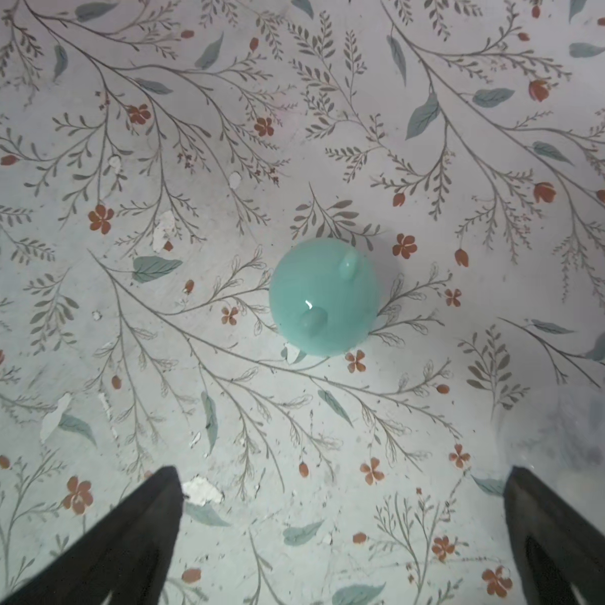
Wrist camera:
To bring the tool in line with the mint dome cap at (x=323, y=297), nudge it left.
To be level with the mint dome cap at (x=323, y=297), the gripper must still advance 0.09 m.
